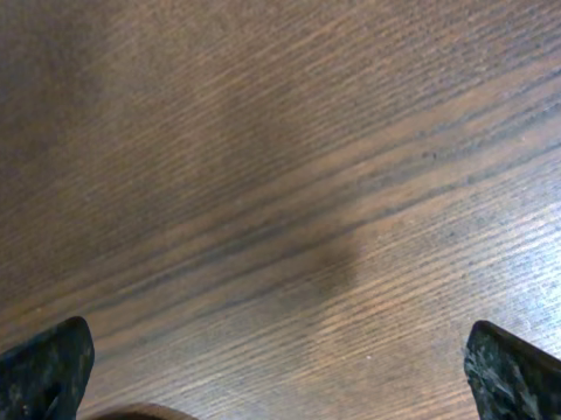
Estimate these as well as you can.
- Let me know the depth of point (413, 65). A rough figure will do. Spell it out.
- thirteen centimetres
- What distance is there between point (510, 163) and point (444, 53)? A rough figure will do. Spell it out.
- four centimetres
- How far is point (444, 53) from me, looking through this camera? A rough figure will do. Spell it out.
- twelve centimetres
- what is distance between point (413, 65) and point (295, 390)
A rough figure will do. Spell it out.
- thirteen centimetres
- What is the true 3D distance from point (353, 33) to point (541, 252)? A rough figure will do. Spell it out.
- ten centimetres
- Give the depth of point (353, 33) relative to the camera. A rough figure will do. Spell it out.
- thirteen centimetres
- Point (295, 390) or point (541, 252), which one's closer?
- point (541, 252)
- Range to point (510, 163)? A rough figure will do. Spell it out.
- twelve centimetres
